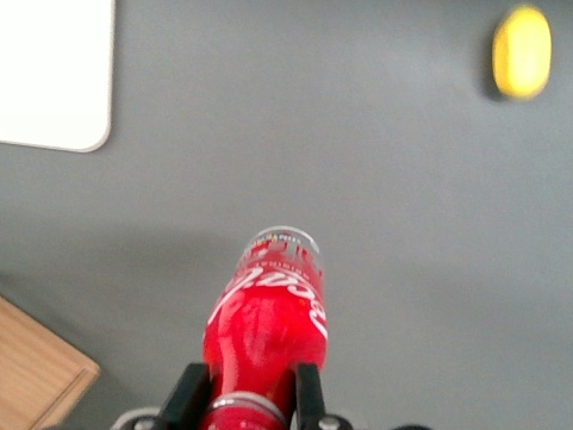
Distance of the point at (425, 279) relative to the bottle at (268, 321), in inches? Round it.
18 inches.

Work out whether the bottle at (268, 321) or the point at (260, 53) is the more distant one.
The point at (260, 53).

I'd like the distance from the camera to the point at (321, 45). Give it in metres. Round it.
0.52 metres.

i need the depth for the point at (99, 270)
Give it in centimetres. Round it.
57 centimetres.

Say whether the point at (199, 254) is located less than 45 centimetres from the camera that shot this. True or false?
False.

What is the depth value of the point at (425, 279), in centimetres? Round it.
57 centimetres.

